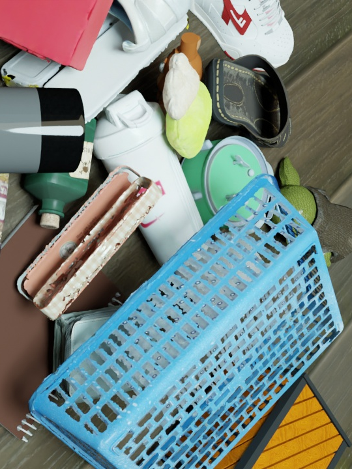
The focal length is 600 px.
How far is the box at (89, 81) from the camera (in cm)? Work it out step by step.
Opposite edges: (3, 80), (188, 21)
Real span parallel to the image plane ≈ 22.0 cm
Apparent span = √((188 - 3)² + (80 - 21)²) = 194 px
Distance = focal length × real span / apparent span = 600 × 22.0 / 194 = 68.0 cm
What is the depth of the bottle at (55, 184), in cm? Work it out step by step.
Opposite edges: (22, 185), (96, 122)
Real span parallel to the image plane ≈ 10.9 cm
Apparent span = √((96 - 22)² + (185 - 122)²) = 97 px
Distance = focal length × real span / apparent span = 600 × 10.9 / 97 = 67.4 cm
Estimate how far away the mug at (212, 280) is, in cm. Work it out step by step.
Opposite edges: (251, 237), (181, 311)
Real span parallel to the image plane ≈ 13.4 cm
Apparent span = √((251 - 181)² + (311 - 237)²) = 102 px
Distance = focal length × real span / apparent span = 600 × 13.4 / 102 = 78.8 cm
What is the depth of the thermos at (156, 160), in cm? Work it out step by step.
Opposite edges: (109, 104), (189, 239)
Real span parallel to the image plane ≈ 19.2 cm
Apparent span = √((189 - 109)² + (239 - 104)²) = 157 px
Distance = focal length × real span / apparent span = 600 × 19.2 / 157 = 73.4 cm
